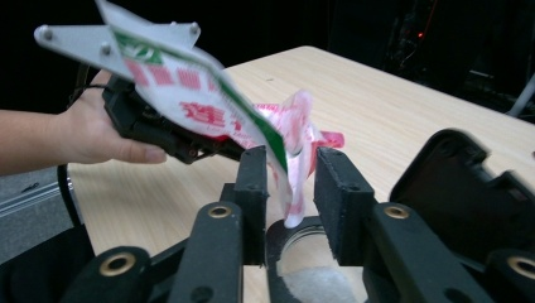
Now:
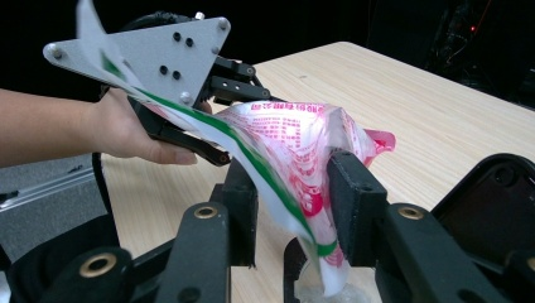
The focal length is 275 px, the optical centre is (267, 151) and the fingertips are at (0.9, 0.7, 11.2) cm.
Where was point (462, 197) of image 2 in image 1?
[416, 172]
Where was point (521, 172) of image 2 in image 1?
[462, 143]
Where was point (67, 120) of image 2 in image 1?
[31, 129]
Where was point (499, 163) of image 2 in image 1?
[444, 138]
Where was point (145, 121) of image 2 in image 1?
[118, 119]
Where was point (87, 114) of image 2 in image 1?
[53, 122]
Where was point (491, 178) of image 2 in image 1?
[439, 151]
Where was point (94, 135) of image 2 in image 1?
[60, 140]
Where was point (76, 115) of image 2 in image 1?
[41, 124]
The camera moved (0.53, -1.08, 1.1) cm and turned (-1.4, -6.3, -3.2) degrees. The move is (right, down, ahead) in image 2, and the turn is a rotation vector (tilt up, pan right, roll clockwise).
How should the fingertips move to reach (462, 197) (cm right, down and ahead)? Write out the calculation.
In image 1: (416, 172)
Lens distortion: small
Without the rotation = (416, 172) rotated by (1.4, 6.3, 3.2) degrees = (456, 176)
Disparity in y = 176 - 197 = -21 px
Pixels from centre = 176 - 151 = 25 px
Depth = (focal length * move down - pixels from centre * move ahead) / disparity = (275 * (-1.08) - 25 * 1.1) / (-21) = (-297 - 27.5) / (-21) = -324.5 / (-21) = 15.5 cm
Right of the camera ~ 11.2 cm
Down from the camera ~ 2.6 cm
From the fingertips = (right, down, depth) - fingertips = (11.2, 2.6, 15.5) - (0.9, 0.7, 11.2) = (10.3, 1.9, 4.3) cm
Would closing now pinch that exact spot? no
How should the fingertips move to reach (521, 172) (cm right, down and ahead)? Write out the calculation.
In image 1: (462, 143)
Lens distortion: small
Without the rotation = (462, 143) rotated by (1.4, 6.3, 3.2) degrees = (512, 148)
Disparity in y = 148 - 172 = -24 px
Pixels from centre = 148 - 151 = -3 px
Depth = (focal length * move down - pixels from centre * move ahead) / disparity = (275 * (-1.08) - (-3) * 1.1) / (-24) = (-297 - (-3.3)) / (-24) = -293.7 / (-24) = 12.2 cm
Right of the camera = (x - centre x) * depth / focal length = (521 - 267) * 12.2 / 275 = 11.3 cm
Down from the camera = (y - centre y) * depth / focal length = (172 - 151) * 12.2 / 275 = 0.9 cm
From the fingertips = (right, down, depth) - fingertips = (11.3, 0.9, 12.2) - (0.9, 0.7, 11.2) = (10.4, 0.2, 1.0) cm
Would closing now pinch that exact spot? no
